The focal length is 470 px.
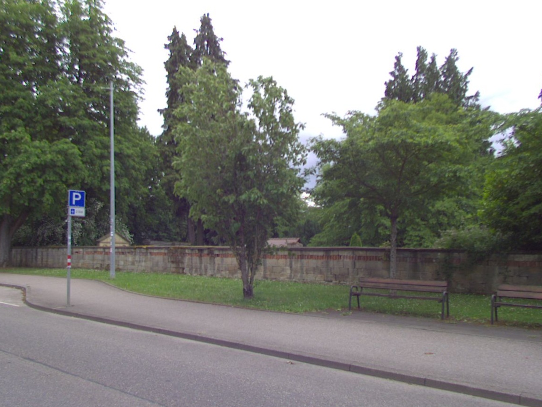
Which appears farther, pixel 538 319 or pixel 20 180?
pixel 20 180

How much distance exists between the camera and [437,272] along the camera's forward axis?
15.2 meters

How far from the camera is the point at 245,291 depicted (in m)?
15.2

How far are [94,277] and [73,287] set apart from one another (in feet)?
15.8

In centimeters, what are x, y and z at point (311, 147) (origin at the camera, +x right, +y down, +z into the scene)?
(102, -138, 1224)

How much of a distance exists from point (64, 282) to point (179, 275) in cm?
505

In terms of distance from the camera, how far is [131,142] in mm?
30883

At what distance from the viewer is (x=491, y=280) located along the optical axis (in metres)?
14.5

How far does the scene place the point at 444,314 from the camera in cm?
1078

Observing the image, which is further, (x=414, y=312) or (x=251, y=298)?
(x=251, y=298)

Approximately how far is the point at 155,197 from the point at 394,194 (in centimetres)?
4128

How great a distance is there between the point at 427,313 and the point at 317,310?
2.49 meters

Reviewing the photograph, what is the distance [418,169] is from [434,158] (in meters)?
1.03

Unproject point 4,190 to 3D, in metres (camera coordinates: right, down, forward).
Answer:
(-14.06, -0.68, 23.80)

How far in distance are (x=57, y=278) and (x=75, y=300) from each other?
874cm

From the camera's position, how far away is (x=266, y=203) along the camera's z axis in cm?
1146

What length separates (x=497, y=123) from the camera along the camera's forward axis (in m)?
12.4

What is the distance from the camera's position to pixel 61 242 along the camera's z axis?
28398 mm

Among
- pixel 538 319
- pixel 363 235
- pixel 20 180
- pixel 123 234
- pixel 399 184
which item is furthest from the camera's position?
pixel 363 235

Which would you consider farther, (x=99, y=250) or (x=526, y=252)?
(x=99, y=250)

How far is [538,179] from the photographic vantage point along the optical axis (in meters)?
13.0

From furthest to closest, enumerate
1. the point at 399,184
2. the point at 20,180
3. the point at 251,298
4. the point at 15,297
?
the point at 20,180, the point at 15,297, the point at 399,184, the point at 251,298

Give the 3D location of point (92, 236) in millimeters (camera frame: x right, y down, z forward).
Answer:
(-11226, 1992, 28621)
